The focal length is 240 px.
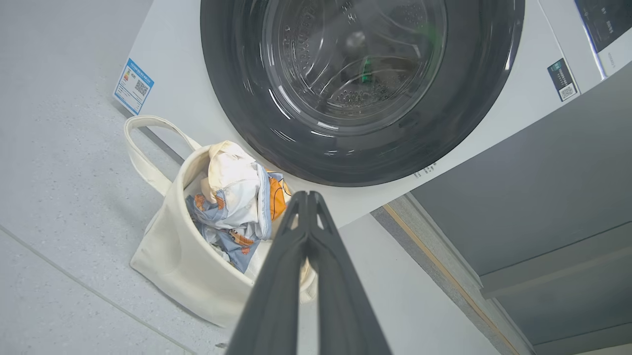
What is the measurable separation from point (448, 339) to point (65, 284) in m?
1.541

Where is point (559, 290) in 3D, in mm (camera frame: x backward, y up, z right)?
(-1630, -835, 1736)

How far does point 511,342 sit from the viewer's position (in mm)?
1718

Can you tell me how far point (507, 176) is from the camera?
1.368 m

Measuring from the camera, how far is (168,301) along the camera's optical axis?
455 millimetres

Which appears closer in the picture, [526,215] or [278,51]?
[278,51]

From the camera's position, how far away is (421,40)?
15.26 inches

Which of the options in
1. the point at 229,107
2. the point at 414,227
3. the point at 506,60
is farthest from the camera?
the point at 414,227

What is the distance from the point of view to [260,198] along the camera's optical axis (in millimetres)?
467

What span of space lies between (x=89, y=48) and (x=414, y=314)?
1.542 m

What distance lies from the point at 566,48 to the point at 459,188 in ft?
4.237

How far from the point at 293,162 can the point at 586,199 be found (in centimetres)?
178.0

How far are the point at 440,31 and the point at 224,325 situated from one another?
0.651 meters

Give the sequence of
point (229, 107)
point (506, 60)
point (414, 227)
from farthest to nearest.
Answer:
point (414, 227), point (229, 107), point (506, 60)

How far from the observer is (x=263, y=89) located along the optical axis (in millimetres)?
456

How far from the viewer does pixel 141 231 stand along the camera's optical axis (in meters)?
0.483

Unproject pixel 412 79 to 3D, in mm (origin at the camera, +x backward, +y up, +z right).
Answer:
(-418, 161, 168)

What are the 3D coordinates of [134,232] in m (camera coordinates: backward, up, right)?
(-0.474, -0.120, -0.357)

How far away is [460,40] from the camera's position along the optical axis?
362 millimetres

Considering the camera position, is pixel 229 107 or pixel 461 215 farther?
pixel 461 215

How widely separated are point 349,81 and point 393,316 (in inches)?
37.84

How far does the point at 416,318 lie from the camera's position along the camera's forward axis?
111.1 cm

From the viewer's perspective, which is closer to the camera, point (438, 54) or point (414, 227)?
point (438, 54)
